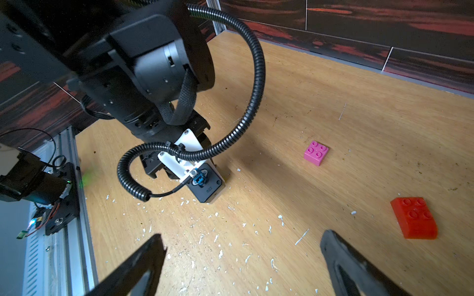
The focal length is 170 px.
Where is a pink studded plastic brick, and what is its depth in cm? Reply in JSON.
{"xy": [316, 151], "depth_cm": 30.5}
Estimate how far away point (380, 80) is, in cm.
38.2
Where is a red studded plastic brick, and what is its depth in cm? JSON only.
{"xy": [413, 215], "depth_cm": 22.1}
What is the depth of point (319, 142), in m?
0.335
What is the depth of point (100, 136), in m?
0.546
